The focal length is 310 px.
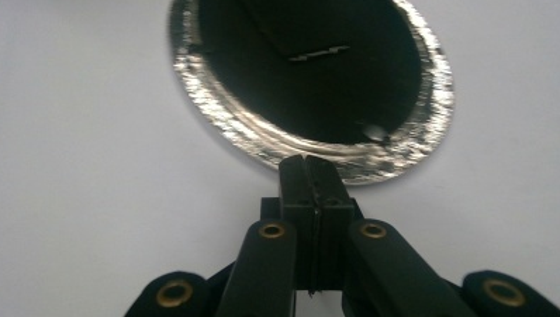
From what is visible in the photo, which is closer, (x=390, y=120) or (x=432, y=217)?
(x=432, y=217)

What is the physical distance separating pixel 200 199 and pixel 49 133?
0.073 m

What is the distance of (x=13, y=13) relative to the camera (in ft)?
0.545

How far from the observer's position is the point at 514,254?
0.107 meters

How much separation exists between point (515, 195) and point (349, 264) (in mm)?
92

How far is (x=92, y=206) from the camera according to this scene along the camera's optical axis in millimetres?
112

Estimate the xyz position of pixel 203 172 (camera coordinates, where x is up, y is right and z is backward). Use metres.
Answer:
(-0.006, -0.030, -0.121)

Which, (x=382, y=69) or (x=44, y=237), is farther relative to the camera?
(x=382, y=69)

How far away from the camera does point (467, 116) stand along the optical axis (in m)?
0.138

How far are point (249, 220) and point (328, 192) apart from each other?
0.042 m

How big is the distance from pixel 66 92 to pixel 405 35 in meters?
0.170

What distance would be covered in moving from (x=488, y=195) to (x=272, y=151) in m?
0.086

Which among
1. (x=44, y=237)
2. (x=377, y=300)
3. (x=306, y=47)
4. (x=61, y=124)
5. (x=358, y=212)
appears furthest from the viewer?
(x=306, y=47)

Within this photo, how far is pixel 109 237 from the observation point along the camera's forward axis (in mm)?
107

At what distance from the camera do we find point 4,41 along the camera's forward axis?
155 mm

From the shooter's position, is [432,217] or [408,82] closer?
[432,217]

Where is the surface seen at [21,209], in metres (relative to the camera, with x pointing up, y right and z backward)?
(-0.019, -0.095, -0.111)

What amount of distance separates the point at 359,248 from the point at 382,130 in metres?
0.080

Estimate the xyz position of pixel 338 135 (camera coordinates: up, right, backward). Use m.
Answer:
(0.009, 0.025, -0.129)

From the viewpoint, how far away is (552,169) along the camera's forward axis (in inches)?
4.92

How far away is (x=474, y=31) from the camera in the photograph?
6.59 inches

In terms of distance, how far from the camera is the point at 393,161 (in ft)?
0.408

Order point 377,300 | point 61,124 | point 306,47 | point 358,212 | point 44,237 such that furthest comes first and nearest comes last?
point 306,47, point 61,124, point 44,237, point 358,212, point 377,300
